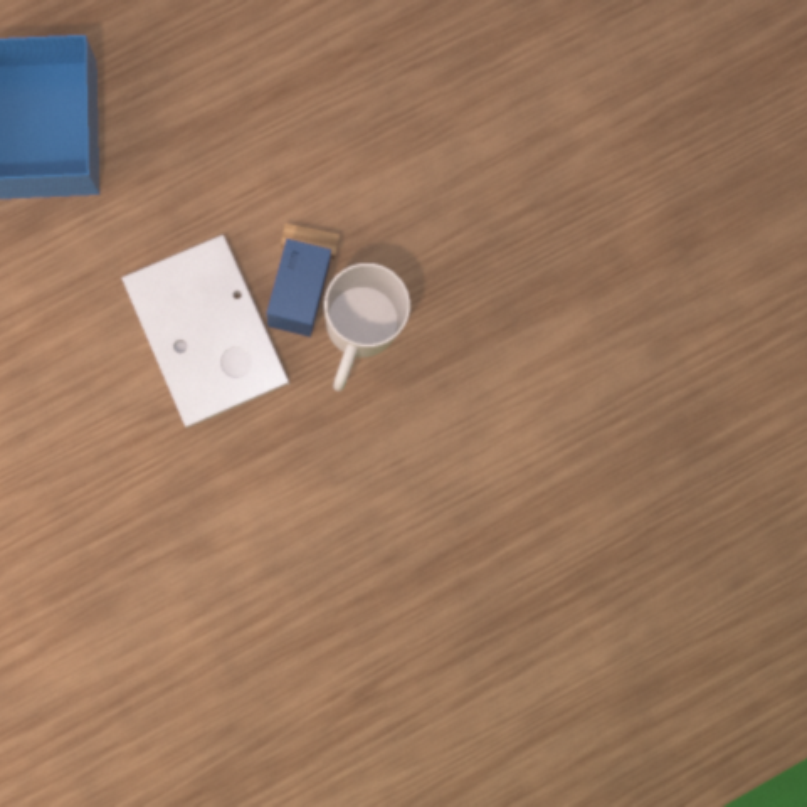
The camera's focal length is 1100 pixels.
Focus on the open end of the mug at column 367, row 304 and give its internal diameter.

roughly 7 centimeters

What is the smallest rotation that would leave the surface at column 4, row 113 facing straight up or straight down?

roughly 0 deg

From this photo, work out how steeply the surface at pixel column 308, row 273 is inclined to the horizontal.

roughly 0 deg

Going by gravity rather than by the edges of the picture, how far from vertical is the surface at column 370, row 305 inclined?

roughly 90 deg

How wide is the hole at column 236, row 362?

roughly 3 centimeters

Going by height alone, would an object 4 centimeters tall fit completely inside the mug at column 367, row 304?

yep

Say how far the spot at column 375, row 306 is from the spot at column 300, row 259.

roughly 10 centimeters

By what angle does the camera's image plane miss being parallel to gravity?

roughly 80 deg

